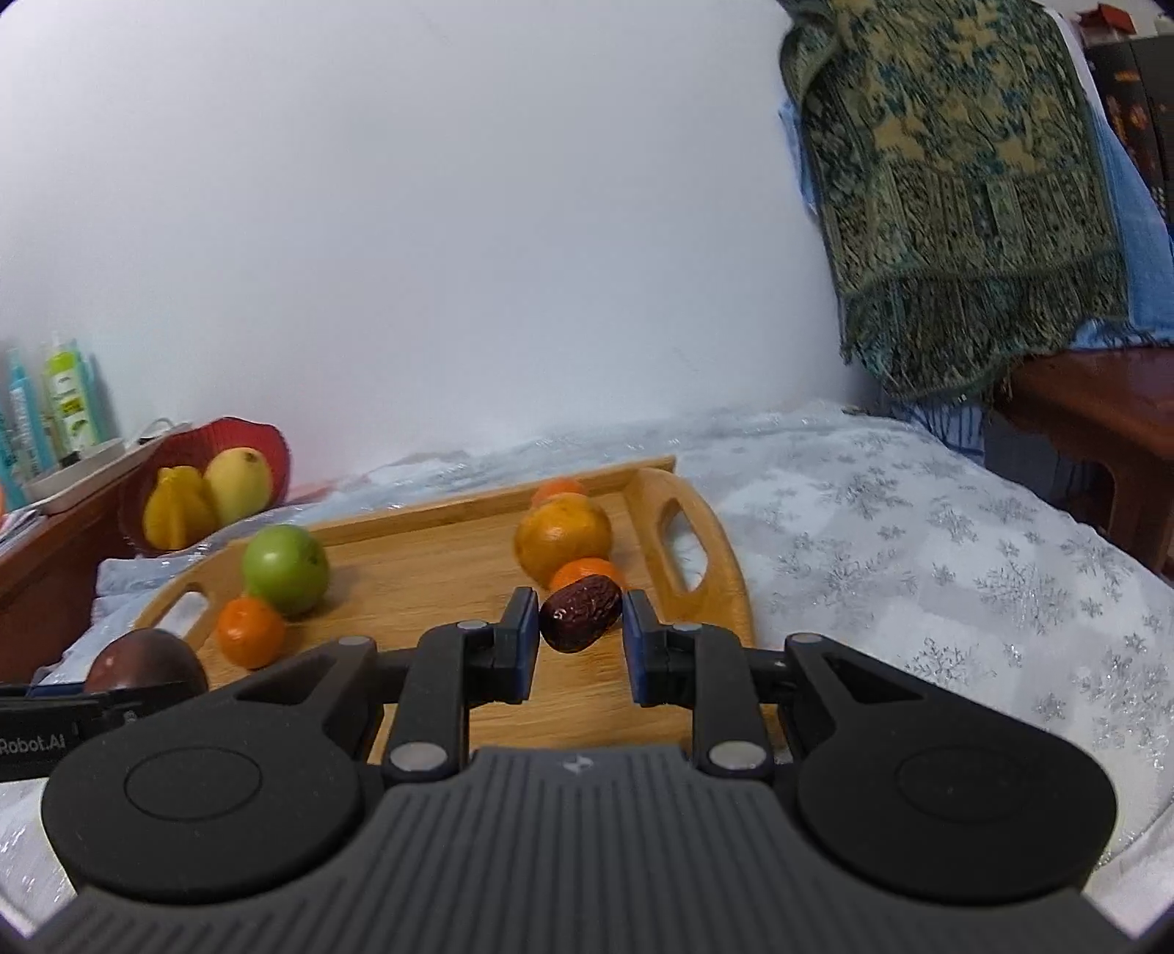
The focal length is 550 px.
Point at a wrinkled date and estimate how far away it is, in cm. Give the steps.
Position in the image: (577, 614)
Opposite edges: (566, 586), (597, 639)
Size in pixels = √((597 − 566)² + (639 − 586)²) = 61 px
Real size ≈ 1.6 cm
Distance = focal length × real size ÷ size in pixels = 550 × 1.6 ÷ 61 = 14.4 cm
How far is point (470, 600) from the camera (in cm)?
29.8
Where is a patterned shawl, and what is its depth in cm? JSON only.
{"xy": [952, 147], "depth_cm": 49.1}
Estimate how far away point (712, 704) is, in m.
0.07
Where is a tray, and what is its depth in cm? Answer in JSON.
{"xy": [430, 564], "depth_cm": 34.5}
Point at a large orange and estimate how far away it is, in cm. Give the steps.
Position in the image: (569, 528)
Opposite edges: (516, 558), (605, 513)
Size in pixels = √((605 − 516)² + (558 − 513)²) = 100 px
Real size ≈ 5.2 cm
Distance = focal length × real size ÷ size in pixels = 550 × 5.2 ÷ 100 = 28.6 cm
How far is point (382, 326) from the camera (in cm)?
65.1
